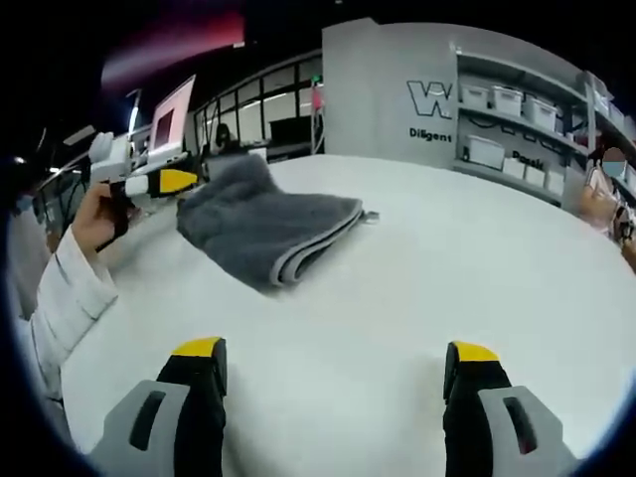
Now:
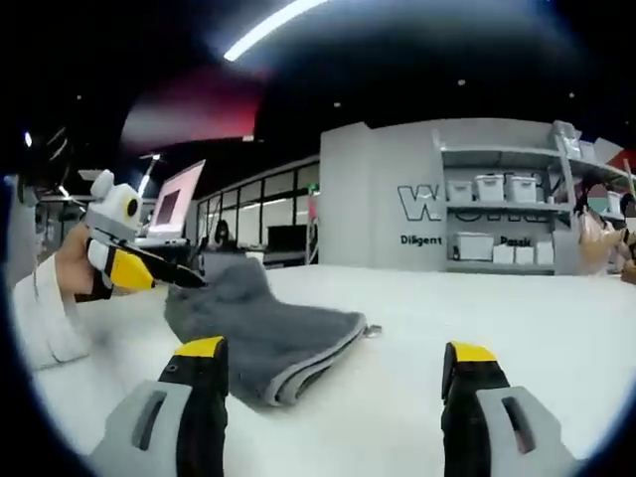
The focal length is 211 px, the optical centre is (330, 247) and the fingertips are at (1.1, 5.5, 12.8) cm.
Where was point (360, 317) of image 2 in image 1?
[357, 203]
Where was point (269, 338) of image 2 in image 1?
[272, 225]
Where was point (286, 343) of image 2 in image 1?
[287, 228]
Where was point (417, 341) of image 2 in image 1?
[417, 231]
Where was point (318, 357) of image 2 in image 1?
[315, 239]
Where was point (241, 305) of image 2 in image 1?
[246, 201]
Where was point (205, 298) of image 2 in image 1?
[212, 202]
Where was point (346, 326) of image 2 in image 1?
[342, 211]
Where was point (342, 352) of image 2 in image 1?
[338, 234]
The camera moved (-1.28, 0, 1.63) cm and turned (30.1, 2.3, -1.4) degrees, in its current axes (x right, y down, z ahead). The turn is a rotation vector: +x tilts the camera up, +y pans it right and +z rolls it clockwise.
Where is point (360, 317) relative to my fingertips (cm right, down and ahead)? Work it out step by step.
Same point in image 1: (357, 203)
Lens distortion: too large to triangulate
Depth ~ 24.9 cm
Right of the camera ~ 3.7 cm
Down from the camera ~ 8.7 cm
From the fingertips = (right, down, depth) - fingertips = (3.7, 8.7, 24.9) - (1.1, 5.5, 12.8) = (2.6, 3.2, 12.1) cm
If I closed now, would that point be between the fingertips? no
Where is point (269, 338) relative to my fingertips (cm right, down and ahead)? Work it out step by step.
Same point in image 1: (272, 225)
Lens distortion: too large to triangulate
Depth ~ 19.4 cm
Right of the camera ~ -6.2 cm
Down from the camera ~ 9.3 cm
From the fingertips = (right, down, depth) - fingertips = (-6.2, 9.3, 19.4) - (1.1, 5.5, 12.8) = (-7.3, 3.8, 6.6) cm
If I closed now, would that point be between the fingertips? no
